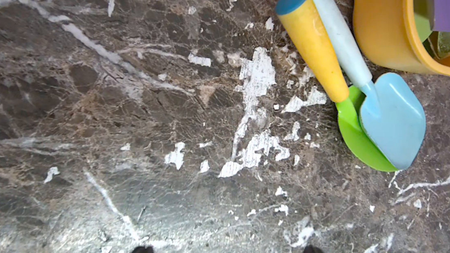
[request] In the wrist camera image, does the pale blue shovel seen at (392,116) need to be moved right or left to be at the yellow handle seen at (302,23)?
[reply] left
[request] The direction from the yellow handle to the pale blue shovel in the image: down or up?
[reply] down
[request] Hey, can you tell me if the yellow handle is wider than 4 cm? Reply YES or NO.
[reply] NO
